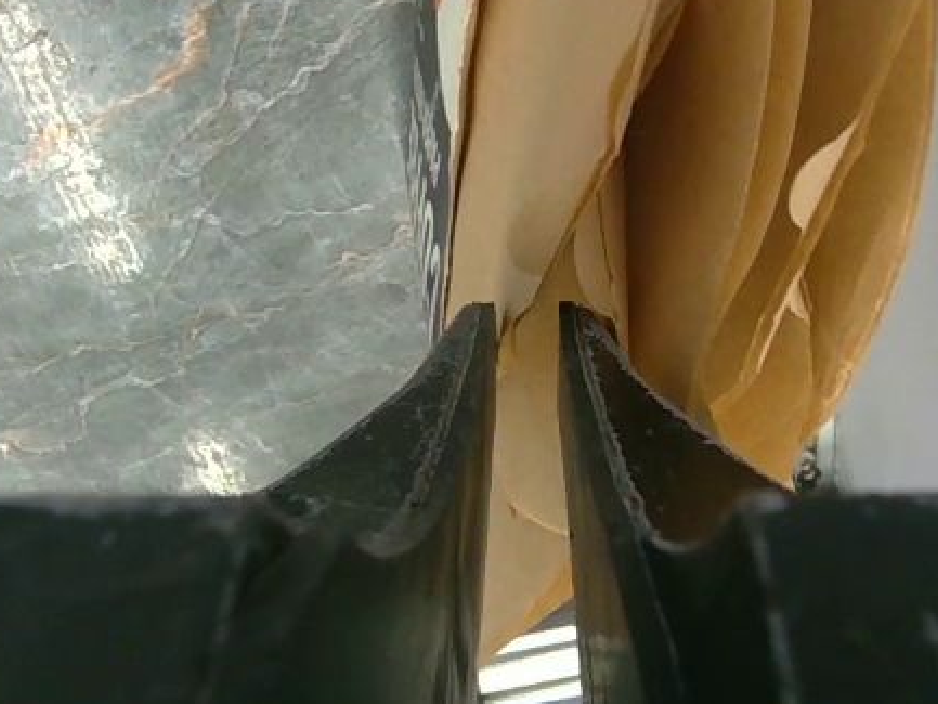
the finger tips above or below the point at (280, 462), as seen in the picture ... above
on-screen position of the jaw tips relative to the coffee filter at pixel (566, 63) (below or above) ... below
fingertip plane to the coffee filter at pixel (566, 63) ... 1.0 inches
